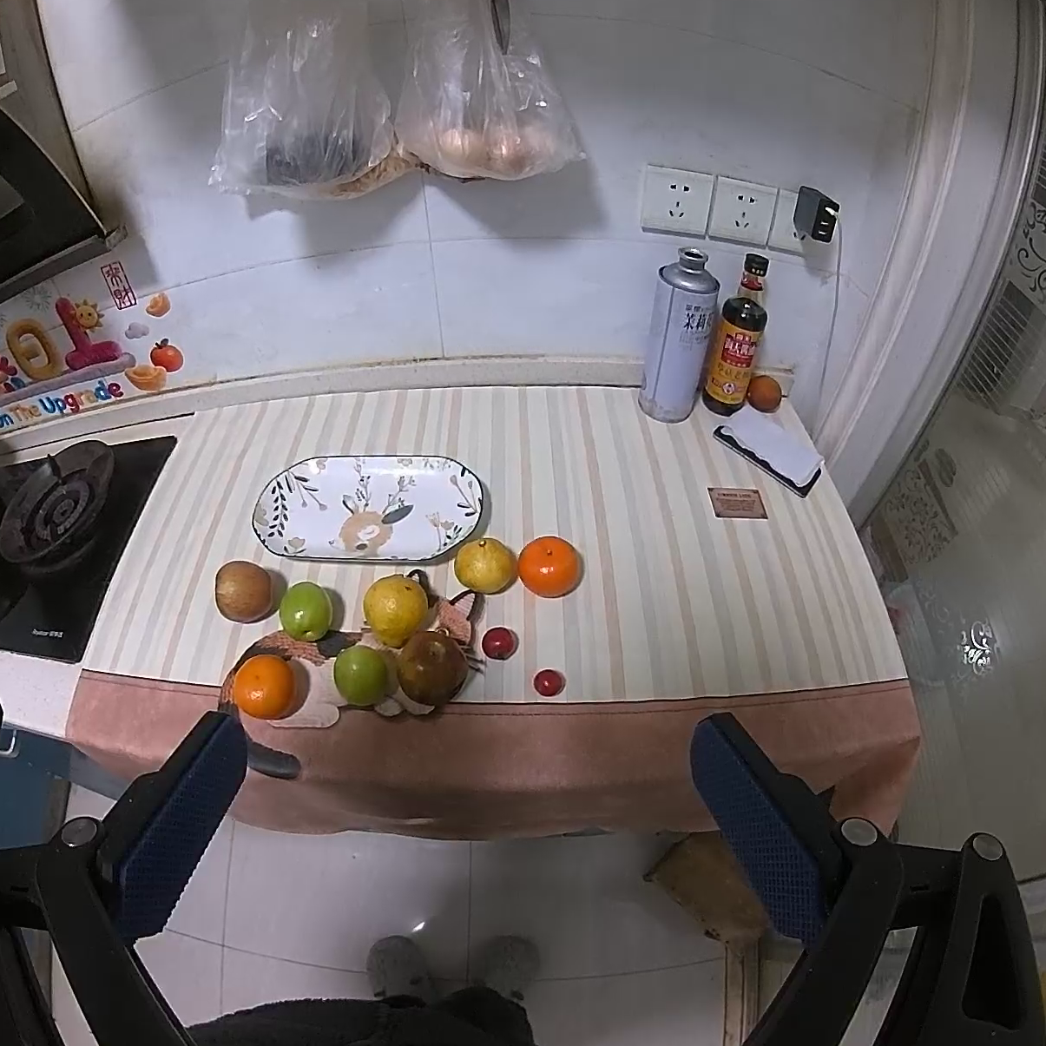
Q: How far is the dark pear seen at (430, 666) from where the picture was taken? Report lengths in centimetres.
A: Around 46.2 centimetres
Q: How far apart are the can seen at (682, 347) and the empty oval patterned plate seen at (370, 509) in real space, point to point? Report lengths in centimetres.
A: Around 44.0 centimetres
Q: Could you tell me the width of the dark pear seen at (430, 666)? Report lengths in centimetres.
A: Around 6.2 centimetres
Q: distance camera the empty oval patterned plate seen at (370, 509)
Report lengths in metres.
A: Around 0.631 metres
